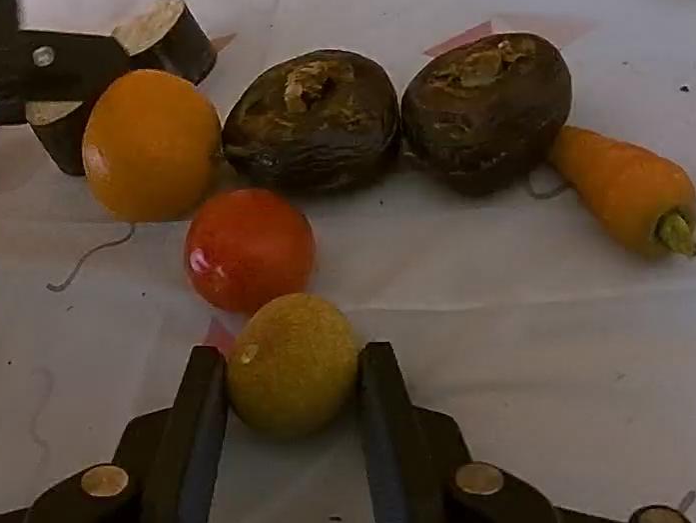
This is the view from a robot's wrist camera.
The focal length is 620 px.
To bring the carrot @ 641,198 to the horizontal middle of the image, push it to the left.
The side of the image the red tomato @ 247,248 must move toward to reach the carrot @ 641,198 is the right.
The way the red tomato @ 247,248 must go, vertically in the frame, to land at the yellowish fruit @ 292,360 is down.
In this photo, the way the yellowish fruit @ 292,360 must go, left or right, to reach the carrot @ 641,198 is right.
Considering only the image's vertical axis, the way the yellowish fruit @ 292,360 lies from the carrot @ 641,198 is down.
